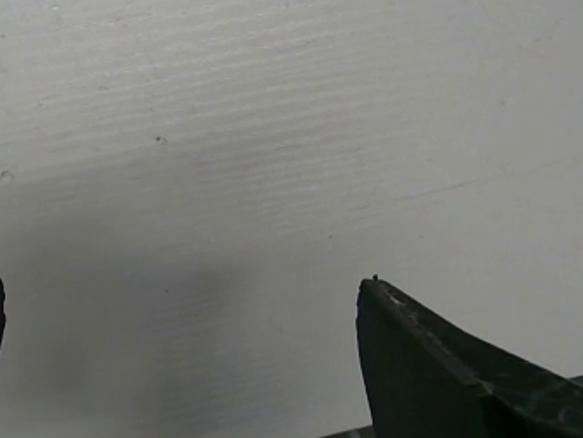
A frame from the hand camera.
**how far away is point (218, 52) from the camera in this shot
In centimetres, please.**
22.4 centimetres from the camera.

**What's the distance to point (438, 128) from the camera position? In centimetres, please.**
Depth: 24.8 centimetres.

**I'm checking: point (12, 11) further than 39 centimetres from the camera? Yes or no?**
No

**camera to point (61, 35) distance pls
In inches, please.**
8.3 inches, roughly.

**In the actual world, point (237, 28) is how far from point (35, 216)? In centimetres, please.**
They're about 9.4 centimetres apart.

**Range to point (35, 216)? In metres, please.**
About 0.226 metres from the camera.

